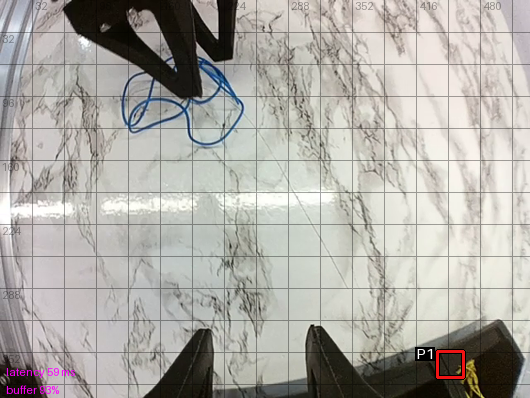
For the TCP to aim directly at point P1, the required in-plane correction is 18.8 cm right and 14.9 cm down.
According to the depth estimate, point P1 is 20.2 cm from the camera.
